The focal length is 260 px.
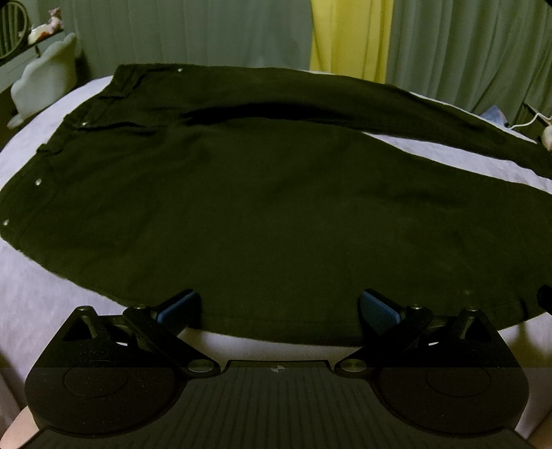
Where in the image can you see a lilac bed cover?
[31, 294]

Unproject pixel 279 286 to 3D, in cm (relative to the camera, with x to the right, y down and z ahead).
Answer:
(0.1, 3.1, 15.5)

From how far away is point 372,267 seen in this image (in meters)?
0.17

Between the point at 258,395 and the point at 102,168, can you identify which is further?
the point at 102,168

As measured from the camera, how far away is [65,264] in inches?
6.04

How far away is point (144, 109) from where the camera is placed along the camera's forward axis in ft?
1.00

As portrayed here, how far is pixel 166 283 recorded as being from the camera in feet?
0.51

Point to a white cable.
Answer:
[524,124]

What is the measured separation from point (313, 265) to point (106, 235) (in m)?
0.17

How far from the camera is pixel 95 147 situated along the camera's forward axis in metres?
0.25

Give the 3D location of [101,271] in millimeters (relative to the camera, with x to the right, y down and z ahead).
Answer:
(-131, 26, 154)

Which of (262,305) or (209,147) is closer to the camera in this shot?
(262,305)

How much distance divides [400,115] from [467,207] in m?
0.15

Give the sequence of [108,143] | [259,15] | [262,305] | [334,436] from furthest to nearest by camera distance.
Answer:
[259,15]
[108,143]
[262,305]
[334,436]

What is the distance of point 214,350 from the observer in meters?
0.13

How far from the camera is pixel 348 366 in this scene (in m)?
0.07

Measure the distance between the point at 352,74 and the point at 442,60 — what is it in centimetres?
51.5

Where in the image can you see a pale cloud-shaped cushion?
[45,86]

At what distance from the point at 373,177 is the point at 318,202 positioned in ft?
0.21

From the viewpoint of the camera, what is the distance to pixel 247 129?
0.26m
